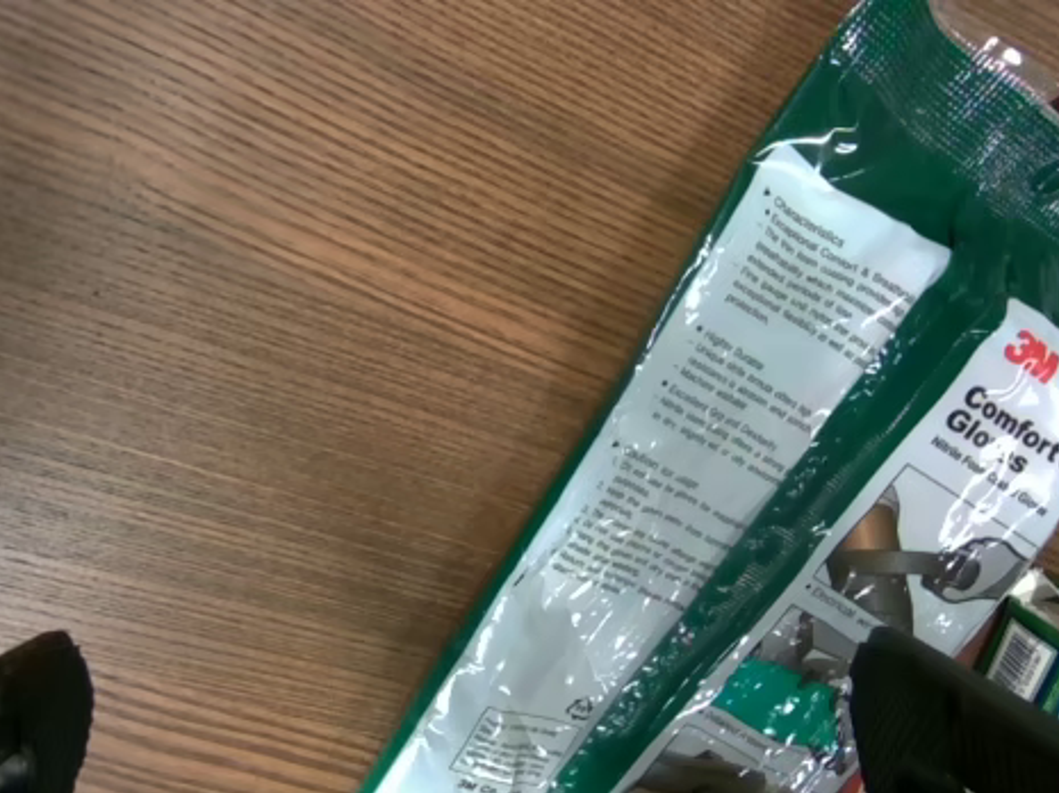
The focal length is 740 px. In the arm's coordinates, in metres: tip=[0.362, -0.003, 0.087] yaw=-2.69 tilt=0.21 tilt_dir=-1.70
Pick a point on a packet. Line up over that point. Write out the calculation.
Packet: at (921, 349)
Spot straight below the gripper: (426, 438)
Error right in the image ≈ 0.120 m
Error up in the image ≈ 0.025 m
Image right, in the arm's axes = (cos(yaw), sin(yaw)) = (cos(-2.69), sin(-2.69)) = (-0.900, -0.436)
Image up, in the arm's axes = (-sin(yaw), cos(yaw)) = (0.436, -0.900)
Move = error right × image right + error up × image up = 0.120 × (-0.900, -0.436) + 0.025 × (0.436, -0.900) = (-0.097, -0.075) m
Target = tip + move = (0.362, -0.003) + (-0.097, -0.075) = (0.265, -0.078) m
Length of the move = √((-0.097)² + (-0.075)²) = 0.123 m
Lined up to begin with (within 0.02 m)? 0.123 ≥ 0.02, so no
